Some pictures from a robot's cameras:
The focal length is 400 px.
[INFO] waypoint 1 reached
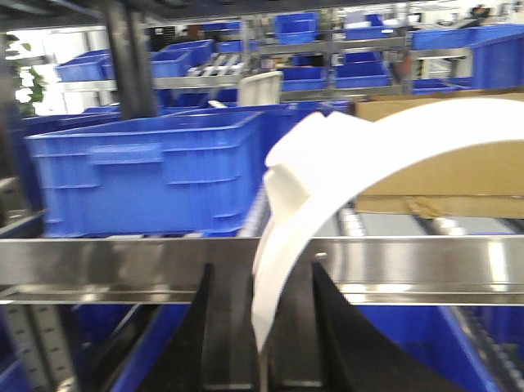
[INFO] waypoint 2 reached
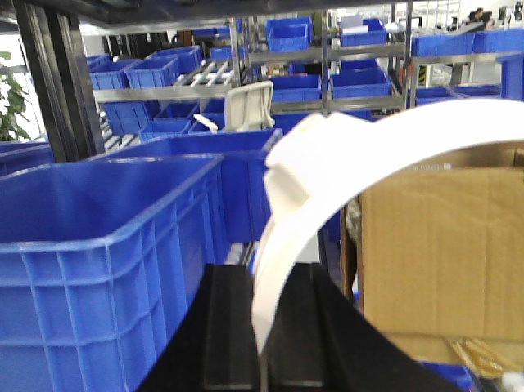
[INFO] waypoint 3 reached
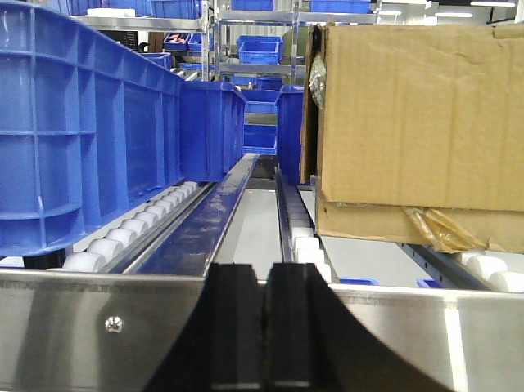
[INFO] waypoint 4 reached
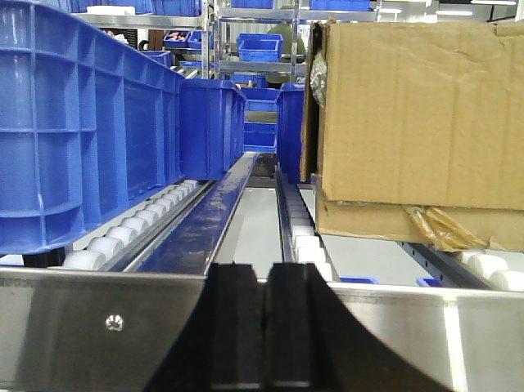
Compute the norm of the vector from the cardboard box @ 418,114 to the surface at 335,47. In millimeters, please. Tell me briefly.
91 mm
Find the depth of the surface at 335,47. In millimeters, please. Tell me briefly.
Roughly 345 mm from the viewpoint.
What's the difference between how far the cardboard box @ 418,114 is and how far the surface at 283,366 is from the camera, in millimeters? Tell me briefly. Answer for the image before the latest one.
My estimate is 263 mm.
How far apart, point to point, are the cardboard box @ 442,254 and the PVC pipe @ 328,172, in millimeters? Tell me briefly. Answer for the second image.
They're about 323 mm apart.
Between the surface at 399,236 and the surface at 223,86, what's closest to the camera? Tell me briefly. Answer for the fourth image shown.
The surface at 399,236 sits closer.
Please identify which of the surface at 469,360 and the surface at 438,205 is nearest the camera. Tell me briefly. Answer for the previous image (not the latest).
The closer one is the surface at 469,360.
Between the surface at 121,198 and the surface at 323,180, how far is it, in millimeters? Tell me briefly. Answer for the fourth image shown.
roughly 192 mm
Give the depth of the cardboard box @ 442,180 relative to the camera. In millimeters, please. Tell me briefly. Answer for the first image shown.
Around 656 mm.
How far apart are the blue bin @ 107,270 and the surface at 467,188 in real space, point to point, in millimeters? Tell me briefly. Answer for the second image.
Just about 310 mm.
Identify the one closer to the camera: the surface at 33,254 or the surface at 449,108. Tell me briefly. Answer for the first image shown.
The surface at 449,108 sits closer.
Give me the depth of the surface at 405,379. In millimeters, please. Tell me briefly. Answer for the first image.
Estimated at 66 mm.
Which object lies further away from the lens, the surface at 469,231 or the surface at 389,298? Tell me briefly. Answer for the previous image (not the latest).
The surface at 469,231 is farther.
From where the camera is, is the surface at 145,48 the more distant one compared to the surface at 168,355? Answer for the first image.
yep
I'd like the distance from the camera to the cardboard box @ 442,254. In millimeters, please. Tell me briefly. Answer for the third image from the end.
Depth: 373 mm.
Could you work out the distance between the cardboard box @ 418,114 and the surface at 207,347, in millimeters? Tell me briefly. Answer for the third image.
They're about 311 mm apart.
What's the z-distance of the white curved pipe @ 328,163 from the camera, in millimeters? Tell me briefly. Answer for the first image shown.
97 mm, roughly.
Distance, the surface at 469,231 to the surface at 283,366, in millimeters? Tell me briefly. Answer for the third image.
roughly 321 mm
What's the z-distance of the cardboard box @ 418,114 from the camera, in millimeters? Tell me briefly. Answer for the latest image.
Maybe 340 mm.
